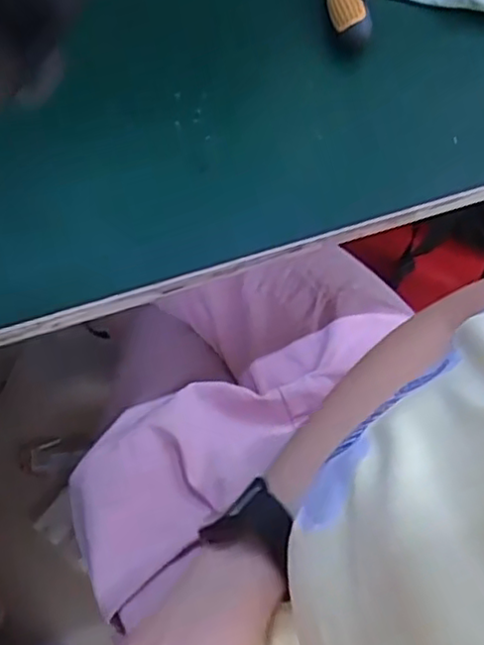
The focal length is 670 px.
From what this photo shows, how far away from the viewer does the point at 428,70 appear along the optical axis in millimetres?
504

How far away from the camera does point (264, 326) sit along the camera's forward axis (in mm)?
556

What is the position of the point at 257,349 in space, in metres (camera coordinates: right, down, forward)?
(0.013, 0.022, 0.553)

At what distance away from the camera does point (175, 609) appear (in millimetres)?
353

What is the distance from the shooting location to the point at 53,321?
427mm

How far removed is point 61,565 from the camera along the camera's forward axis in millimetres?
1054

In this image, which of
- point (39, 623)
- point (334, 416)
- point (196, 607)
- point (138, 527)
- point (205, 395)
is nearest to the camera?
point (196, 607)

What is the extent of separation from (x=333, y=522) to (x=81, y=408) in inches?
35.18

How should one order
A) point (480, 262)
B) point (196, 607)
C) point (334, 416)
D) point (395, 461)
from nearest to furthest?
point (395, 461)
point (196, 607)
point (334, 416)
point (480, 262)

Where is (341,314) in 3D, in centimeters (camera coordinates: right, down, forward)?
(8.2, -0.7, 54.4)

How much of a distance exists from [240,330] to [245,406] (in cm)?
6.7

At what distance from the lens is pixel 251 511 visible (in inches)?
14.09

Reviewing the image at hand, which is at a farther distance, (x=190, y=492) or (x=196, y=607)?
(x=190, y=492)

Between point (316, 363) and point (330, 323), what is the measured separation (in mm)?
35

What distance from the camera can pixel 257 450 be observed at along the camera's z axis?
51.2cm

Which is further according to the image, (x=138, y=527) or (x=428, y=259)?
(x=428, y=259)

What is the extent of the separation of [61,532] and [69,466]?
0.330ft

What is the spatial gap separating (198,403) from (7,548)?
0.65 meters

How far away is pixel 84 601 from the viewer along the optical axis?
41.50 inches

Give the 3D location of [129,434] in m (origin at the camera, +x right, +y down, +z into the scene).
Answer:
(-0.084, 0.083, 0.502)

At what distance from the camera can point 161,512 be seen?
47.1 centimetres

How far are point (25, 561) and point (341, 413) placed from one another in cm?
80.3

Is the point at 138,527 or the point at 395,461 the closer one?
the point at 395,461
